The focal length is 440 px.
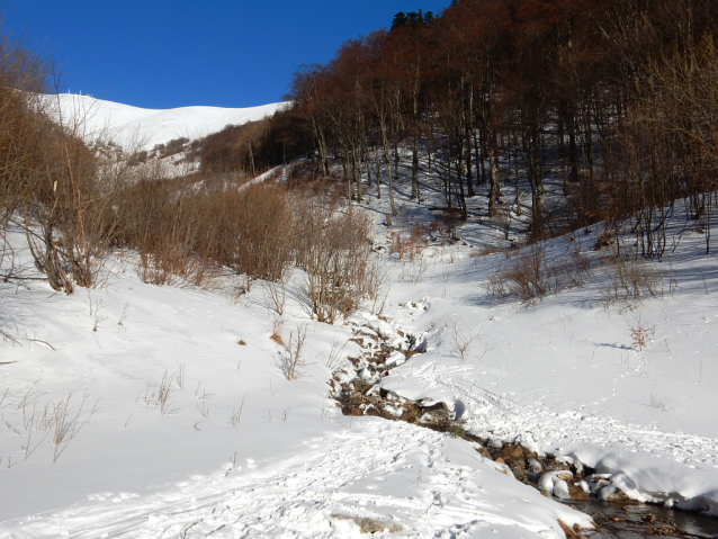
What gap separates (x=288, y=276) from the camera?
546 inches

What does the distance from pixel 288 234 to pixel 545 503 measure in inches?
403

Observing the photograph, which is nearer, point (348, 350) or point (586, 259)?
point (348, 350)

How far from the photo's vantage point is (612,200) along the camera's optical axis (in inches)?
505

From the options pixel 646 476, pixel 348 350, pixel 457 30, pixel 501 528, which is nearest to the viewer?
pixel 501 528

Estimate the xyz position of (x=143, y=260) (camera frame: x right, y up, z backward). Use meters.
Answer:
(-5.16, 0.22, -10.63)

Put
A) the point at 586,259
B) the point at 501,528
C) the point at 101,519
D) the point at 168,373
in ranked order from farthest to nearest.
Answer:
the point at 586,259 → the point at 168,373 → the point at 501,528 → the point at 101,519

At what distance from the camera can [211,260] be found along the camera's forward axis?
13.0m

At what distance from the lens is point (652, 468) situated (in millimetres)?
5211

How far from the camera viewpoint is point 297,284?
13570 mm

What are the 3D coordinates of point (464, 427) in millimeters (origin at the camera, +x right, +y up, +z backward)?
(1607, -2407, -6789)

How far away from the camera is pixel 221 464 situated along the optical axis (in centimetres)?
412

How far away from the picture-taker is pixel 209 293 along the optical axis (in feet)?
38.2

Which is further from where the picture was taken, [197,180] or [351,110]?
[351,110]

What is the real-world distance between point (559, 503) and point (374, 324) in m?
7.61

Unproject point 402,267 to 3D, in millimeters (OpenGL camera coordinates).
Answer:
(1848, 96, -18953)

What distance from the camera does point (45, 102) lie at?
8016mm

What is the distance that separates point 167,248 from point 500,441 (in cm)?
890

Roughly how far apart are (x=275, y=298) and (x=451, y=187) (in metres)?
18.8

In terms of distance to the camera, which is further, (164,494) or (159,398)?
(159,398)

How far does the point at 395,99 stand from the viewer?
29.0m

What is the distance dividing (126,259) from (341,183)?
19.9m

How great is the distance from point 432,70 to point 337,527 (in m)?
29.8
